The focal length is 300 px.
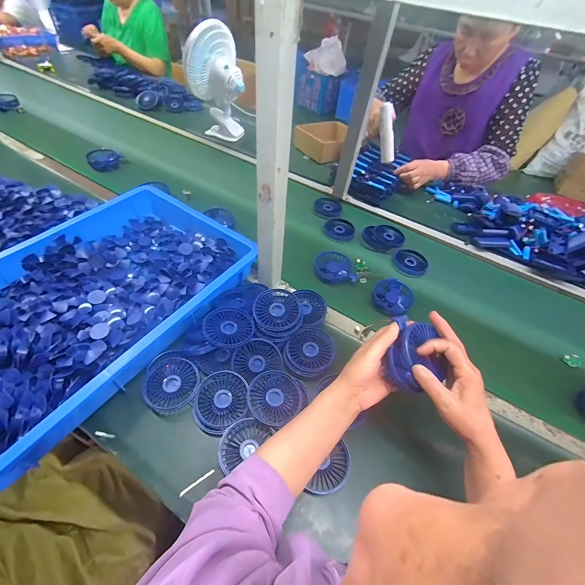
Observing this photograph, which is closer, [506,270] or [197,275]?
[197,275]

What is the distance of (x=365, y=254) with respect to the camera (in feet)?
2.551

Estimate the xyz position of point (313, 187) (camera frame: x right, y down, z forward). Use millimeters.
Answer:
(64, -326, 937)

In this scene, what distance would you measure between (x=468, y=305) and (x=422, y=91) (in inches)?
30.58

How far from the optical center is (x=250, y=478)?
0.343 meters

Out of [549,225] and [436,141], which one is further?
[436,141]

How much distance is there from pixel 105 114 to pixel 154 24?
64.6 centimetres

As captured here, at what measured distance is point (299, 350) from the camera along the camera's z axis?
1.766 ft

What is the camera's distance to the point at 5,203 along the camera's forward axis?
2.304 feet

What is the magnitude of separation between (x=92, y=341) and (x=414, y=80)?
4.017 feet

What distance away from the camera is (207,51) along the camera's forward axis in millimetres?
909

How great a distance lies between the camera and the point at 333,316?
24.59 inches

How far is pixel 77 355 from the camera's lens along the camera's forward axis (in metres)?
0.441

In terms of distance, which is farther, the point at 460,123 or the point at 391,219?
the point at 460,123

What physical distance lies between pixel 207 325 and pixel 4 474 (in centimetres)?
30.8

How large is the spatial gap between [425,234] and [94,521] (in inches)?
47.01

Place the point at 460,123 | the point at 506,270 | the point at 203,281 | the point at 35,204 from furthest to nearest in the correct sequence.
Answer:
the point at 460,123 > the point at 506,270 > the point at 35,204 > the point at 203,281

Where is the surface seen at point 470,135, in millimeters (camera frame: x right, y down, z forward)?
(549, -482, 940)

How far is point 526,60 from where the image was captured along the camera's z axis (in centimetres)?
83.8

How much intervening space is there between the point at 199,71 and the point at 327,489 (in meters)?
1.148

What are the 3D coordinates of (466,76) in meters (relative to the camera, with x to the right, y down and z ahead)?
(0.527, -0.654, 0.929)

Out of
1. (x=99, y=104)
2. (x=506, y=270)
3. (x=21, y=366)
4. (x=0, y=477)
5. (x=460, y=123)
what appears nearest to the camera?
(x=0, y=477)

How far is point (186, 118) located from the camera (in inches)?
45.57
